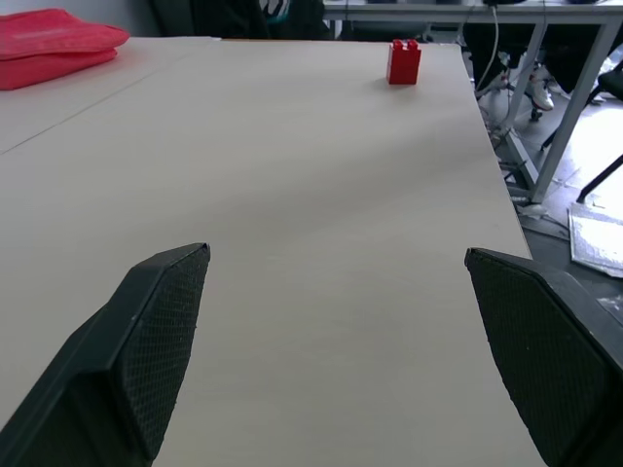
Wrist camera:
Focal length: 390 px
The range from the camera to the distant red cube is 18 in.
